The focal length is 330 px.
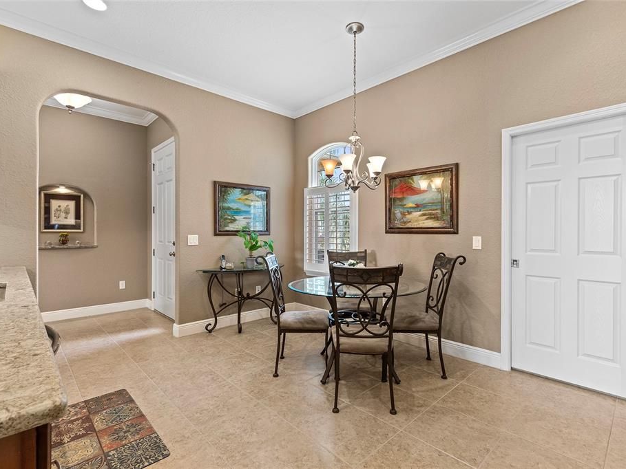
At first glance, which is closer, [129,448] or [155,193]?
[129,448]

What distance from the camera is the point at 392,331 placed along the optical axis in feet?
8.17

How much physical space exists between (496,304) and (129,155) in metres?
5.55

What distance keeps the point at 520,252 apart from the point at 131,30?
13.5 feet

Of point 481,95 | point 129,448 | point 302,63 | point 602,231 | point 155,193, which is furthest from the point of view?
point 155,193

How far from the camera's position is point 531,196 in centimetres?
280

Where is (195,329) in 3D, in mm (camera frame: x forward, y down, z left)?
(4091, 1180, 1451)

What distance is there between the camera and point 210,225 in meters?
4.26

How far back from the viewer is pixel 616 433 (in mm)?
1964

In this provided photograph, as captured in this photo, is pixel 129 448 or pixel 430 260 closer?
pixel 129 448

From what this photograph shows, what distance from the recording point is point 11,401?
0.61 meters

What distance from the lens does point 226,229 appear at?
442 centimetres

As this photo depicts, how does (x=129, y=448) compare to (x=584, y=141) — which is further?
(x=584, y=141)

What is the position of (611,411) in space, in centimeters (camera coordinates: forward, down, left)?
(220, 123, -207)

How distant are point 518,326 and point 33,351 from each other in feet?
10.8

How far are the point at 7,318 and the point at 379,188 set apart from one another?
344 cm

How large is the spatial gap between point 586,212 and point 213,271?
12.3 feet

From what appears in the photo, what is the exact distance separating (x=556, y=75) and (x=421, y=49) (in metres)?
1.29

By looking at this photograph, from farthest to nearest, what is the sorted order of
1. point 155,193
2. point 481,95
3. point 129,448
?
point 155,193, point 481,95, point 129,448

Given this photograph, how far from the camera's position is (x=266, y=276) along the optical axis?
4.78 meters

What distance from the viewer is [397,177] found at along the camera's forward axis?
147 inches

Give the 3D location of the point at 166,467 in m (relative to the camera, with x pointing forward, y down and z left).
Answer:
(1.81, 1.27, 0.80)

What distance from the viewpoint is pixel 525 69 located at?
2757 mm
